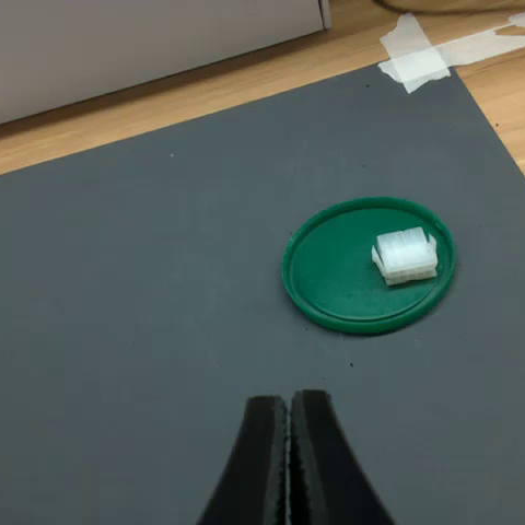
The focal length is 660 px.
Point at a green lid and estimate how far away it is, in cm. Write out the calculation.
Location: (328, 275)
Edge pixels: (282, 265), (455, 265)
Apparent size = 455 - 282 = 173 px
Real size ~ 8.5 cm
Distance = focal length * real size / apparent size = 660 * 8.5 / 173 = 32.4 cm
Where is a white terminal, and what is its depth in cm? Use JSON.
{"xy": [406, 256], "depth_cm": 31.7}
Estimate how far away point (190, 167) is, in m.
0.43
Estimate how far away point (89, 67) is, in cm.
50.7
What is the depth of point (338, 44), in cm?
48.3
